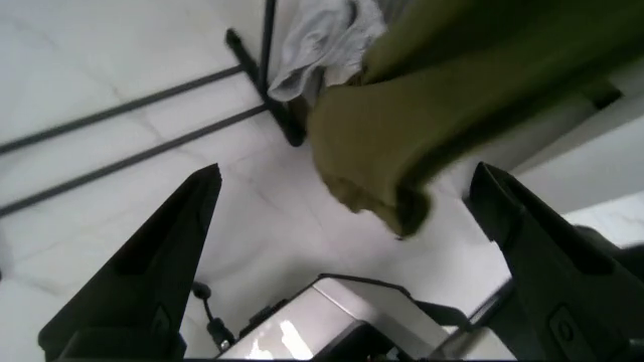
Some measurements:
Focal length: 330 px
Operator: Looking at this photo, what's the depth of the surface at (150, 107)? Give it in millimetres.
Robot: 844 millimetres
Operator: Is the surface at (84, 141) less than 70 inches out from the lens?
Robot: yes
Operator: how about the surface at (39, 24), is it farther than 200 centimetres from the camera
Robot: no
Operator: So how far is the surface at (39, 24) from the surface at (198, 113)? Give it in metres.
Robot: 0.481 metres
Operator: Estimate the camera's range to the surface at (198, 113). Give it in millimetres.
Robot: 872 millimetres
